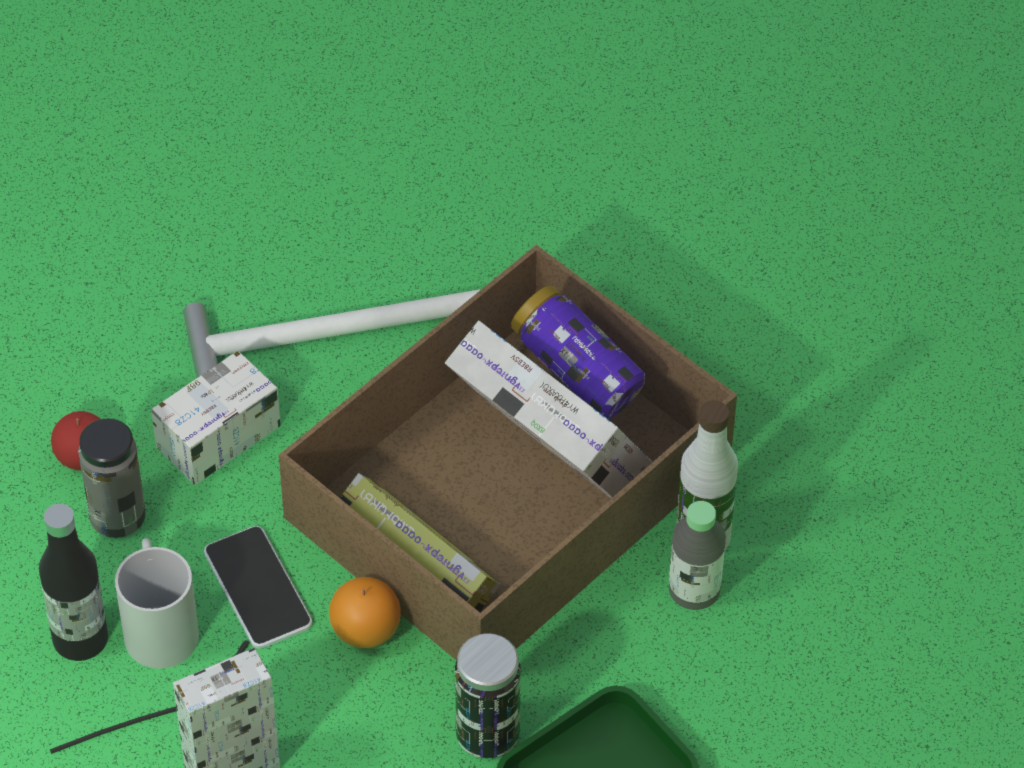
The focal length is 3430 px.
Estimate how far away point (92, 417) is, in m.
3.773
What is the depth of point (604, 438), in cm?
362.8
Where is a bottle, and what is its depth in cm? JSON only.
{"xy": [71, 589], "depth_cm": 354.1}
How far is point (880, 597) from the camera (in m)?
3.706
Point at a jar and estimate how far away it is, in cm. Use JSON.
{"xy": [578, 352], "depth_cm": 372.0}
